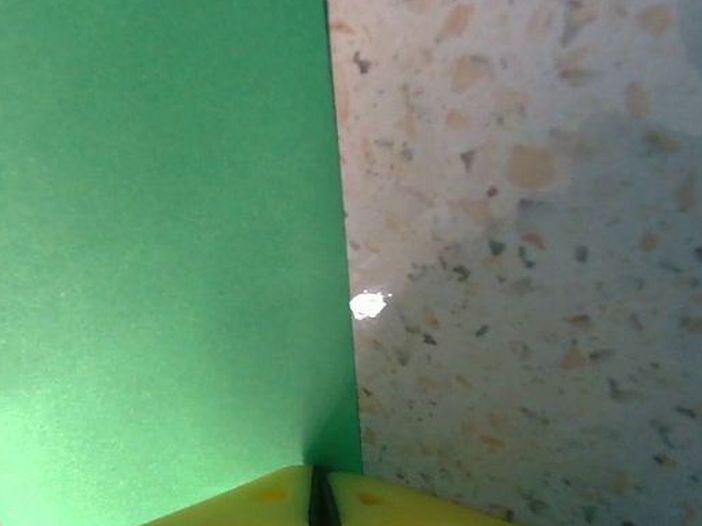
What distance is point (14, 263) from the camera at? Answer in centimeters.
Around 9.4 centimeters.
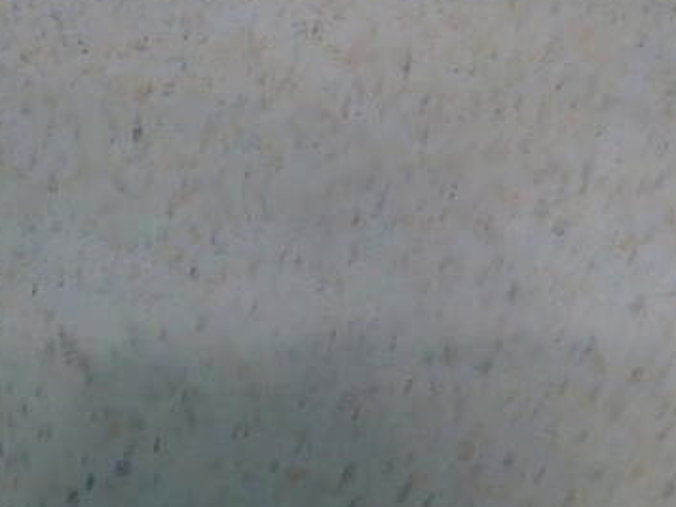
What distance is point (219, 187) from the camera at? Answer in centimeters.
Around 22.5 centimeters.
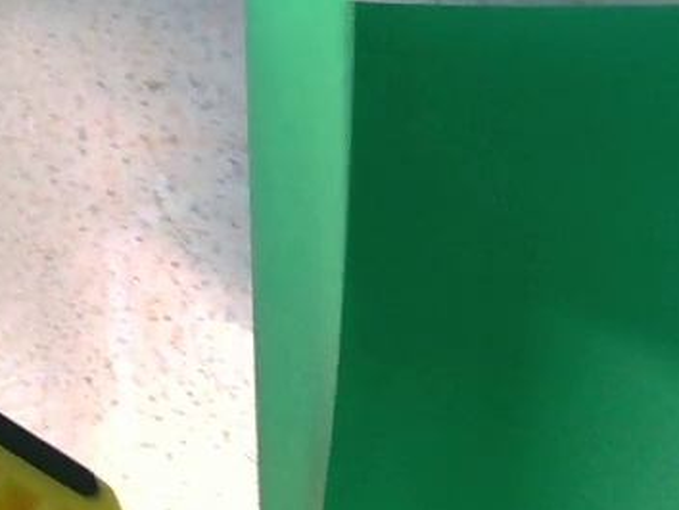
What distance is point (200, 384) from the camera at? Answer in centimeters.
Around 23.6 centimeters.
